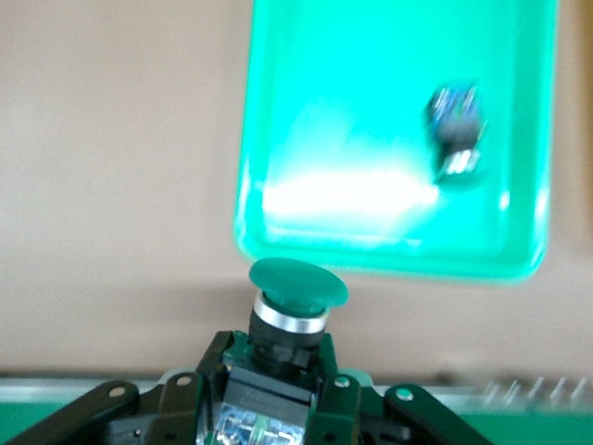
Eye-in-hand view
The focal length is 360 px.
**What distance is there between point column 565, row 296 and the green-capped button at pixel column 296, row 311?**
The actual distance between point column 565, row 296 and the green-capped button at pixel column 296, row 311 is close to 288 millimeters.

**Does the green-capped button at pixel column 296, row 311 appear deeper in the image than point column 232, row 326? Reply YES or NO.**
NO

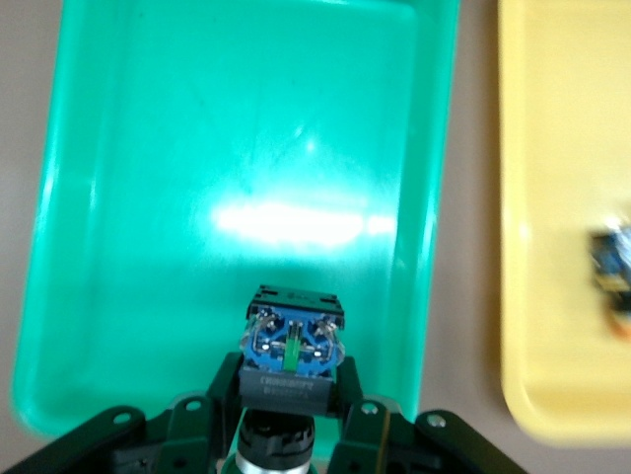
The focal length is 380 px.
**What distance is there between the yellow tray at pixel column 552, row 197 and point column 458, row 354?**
The actual distance between the yellow tray at pixel column 552, row 197 and point column 458, row 354 is close to 131 millimeters.

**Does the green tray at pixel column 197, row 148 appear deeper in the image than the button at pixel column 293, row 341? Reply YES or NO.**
YES

